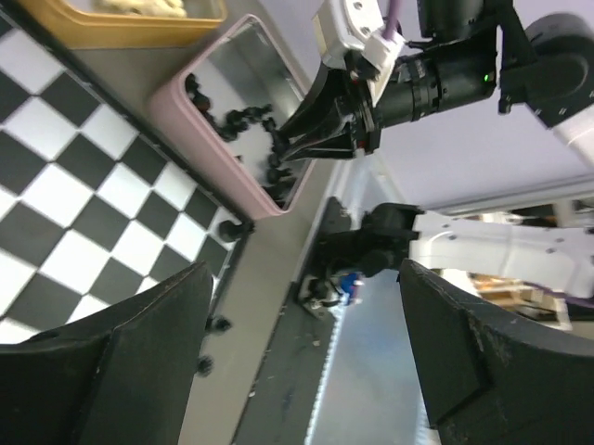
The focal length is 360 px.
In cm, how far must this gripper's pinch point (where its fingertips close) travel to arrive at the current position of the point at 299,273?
36.3

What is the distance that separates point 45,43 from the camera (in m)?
0.275

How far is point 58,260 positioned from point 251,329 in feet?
0.733

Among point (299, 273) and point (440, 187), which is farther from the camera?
point (440, 187)

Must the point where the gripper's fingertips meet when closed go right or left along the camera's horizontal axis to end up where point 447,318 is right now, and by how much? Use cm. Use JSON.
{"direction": "right", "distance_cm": 3.8}

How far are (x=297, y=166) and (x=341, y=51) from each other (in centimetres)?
24.9

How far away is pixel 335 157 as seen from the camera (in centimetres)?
38.8

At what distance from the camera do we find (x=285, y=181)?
0.470m

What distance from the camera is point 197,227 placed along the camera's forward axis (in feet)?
1.183

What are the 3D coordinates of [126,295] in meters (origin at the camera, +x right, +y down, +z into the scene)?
(-0.143, 0.059, 0.294)

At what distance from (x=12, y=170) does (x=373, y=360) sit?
56.9 cm

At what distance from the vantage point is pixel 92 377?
6.7cm

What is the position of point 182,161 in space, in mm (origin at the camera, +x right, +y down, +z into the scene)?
(-118, -61, 359)

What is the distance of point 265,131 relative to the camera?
0.493 m

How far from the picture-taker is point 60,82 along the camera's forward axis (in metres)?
0.279

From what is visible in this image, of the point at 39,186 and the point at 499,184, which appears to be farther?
the point at 499,184

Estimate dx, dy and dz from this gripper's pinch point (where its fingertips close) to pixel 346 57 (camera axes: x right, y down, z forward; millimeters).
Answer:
(29, -129, 90)

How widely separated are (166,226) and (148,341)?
0.258 metres

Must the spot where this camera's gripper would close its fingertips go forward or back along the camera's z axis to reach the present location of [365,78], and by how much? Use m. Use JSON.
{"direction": "forward", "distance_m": 0.105}

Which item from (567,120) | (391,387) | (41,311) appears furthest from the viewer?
(391,387)

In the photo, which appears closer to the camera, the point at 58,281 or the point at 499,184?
the point at 58,281

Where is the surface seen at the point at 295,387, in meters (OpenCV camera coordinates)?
(-0.008, 0.211, 0.461)

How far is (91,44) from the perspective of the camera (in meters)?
0.316

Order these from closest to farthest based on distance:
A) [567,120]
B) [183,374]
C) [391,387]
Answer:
[183,374] → [567,120] → [391,387]

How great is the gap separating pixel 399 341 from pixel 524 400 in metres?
0.704

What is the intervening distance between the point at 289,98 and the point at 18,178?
1.180 feet

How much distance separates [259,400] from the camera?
0.413 metres
